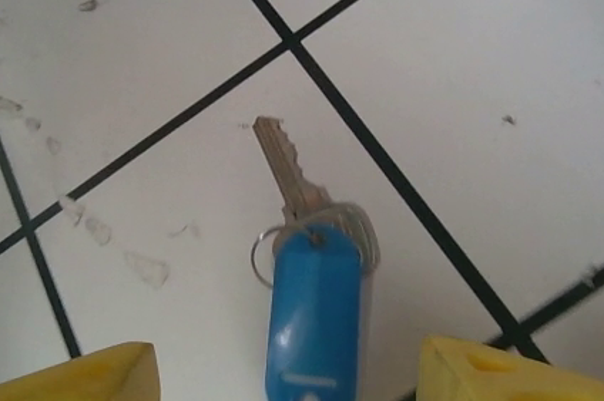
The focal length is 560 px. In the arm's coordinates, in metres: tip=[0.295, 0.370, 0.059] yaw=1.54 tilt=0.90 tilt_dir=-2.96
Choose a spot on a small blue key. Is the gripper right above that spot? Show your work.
Small blue key: pixel (312, 337)
Where the gripper would land: (332, 379)
Offset right in the image ≈ -0.003 m
Offset up in the image ≈ 0.010 m
Image right, in the arm's axes = (cos(yaw), sin(yaw)) = (cos(1.54), sin(1.54)) = (0.031, 1.000)
Image up, in the arm's axes = (-sin(yaw), cos(yaw)) = (-1.000, 0.031)
Move = offset right * image right + offset up * image up = -0.003 * (0.031, 1.000) + 0.010 * (-1.000, 0.031) = (-0.010, -0.003) m
New position = tip + move = (0.295, 0.370) + (-0.010, -0.003) = (0.285, 0.367) m
Distance to move = sqrt((-0.010)^2 + (-0.003)^2) = 0.010 m
Lined up (within 0.02 m)? 0.010 < 0.02, so yes
